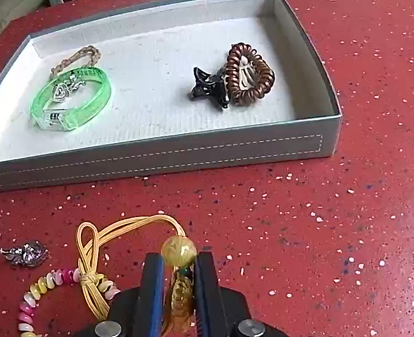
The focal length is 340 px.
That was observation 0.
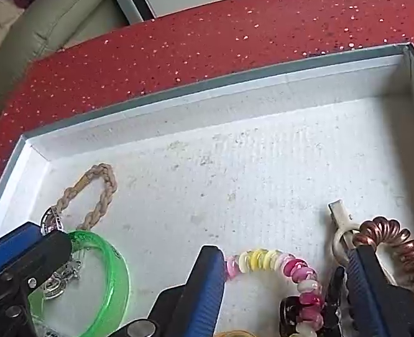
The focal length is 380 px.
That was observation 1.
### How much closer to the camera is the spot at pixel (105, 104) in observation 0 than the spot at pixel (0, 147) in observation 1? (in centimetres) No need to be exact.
11

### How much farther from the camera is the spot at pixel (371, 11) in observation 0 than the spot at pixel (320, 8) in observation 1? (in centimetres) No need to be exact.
5

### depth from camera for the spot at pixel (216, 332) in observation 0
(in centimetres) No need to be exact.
7

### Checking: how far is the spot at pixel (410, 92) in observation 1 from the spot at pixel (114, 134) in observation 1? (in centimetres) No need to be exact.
20

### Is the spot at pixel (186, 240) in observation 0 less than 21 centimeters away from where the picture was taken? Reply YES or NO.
YES

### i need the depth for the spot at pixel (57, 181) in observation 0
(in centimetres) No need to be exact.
23

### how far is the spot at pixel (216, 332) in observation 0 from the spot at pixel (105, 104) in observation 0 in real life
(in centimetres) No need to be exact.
24

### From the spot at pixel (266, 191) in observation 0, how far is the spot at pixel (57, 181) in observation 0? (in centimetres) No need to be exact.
14

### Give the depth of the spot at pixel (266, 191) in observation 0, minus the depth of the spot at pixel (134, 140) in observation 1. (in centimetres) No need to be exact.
-6

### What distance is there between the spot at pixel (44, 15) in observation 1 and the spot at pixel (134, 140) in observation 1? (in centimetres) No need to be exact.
76

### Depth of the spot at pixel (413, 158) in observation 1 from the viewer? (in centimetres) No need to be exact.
17

